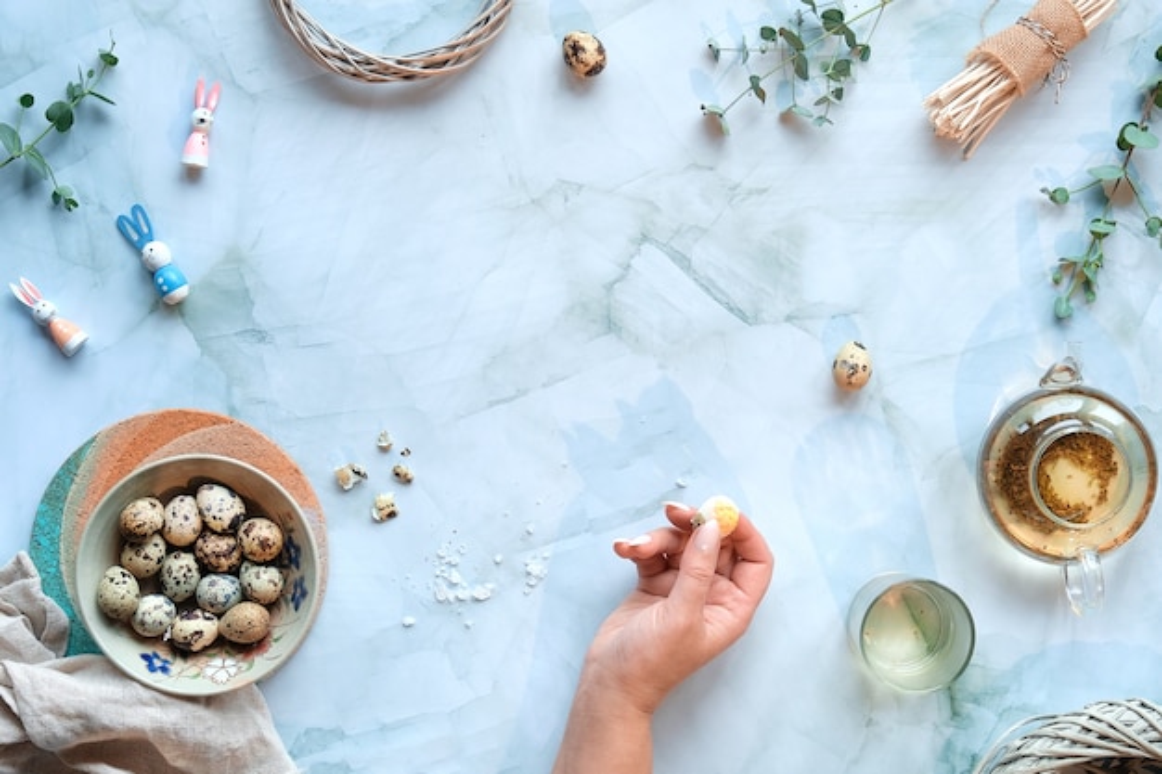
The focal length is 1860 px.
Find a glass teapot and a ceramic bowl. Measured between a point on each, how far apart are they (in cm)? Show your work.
Glass teapot: pixel (1068, 477), depth ~ 120.6 cm
Ceramic bowl: pixel (221, 652), depth ~ 119.8 cm
Offset in the image plane ~ 55.9 cm
Depth offset = 120.6 - 119.8 = 0.8 cm
Total distance = sqrt(offset in the image plane**2 + depth offset**2) = sqrt(55.9**2 + 0.8**2) = 55.9 cm
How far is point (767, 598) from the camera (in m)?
1.25
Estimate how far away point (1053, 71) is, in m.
1.27
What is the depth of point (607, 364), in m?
1.25
